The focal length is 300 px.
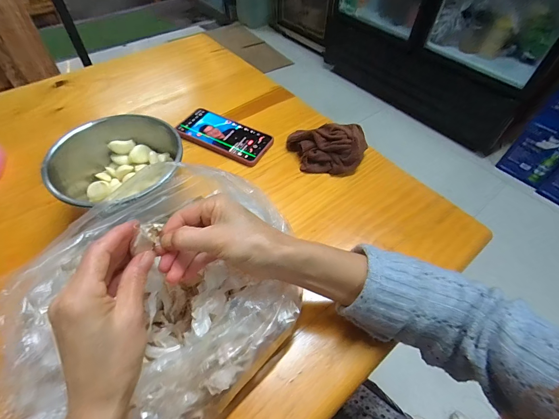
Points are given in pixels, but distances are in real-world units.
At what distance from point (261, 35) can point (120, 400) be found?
259.3 cm

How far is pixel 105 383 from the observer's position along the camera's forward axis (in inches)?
8.16

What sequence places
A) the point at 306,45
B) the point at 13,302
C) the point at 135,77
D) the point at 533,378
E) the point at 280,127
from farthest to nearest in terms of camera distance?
the point at 306,45
the point at 135,77
the point at 280,127
the point at 13,302
the point at 533,378

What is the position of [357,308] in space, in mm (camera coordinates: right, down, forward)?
(75, 95, 291)

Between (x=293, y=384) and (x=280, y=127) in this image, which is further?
(x=280, y=127)

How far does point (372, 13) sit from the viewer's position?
1768 mm

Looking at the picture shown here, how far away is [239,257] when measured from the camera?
0.855ft

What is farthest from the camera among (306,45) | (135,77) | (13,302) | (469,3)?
(306,45)

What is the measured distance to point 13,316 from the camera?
0.842 feet

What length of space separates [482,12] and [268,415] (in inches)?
74.85

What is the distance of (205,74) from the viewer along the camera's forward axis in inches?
25.25

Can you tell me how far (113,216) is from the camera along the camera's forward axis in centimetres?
31.3

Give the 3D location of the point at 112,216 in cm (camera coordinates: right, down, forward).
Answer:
(-17.2, 0.8, 31.3)

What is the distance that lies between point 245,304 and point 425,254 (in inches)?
10.40

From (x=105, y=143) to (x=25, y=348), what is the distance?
0.27 meters

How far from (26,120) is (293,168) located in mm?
485

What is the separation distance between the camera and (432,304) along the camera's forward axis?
290mm

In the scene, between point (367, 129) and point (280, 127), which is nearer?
point (280, 127)

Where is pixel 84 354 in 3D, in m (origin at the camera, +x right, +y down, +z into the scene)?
(-0.130, 0.097, 0.203)

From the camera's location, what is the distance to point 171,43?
0.76 metres

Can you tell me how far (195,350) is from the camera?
0.30 metres
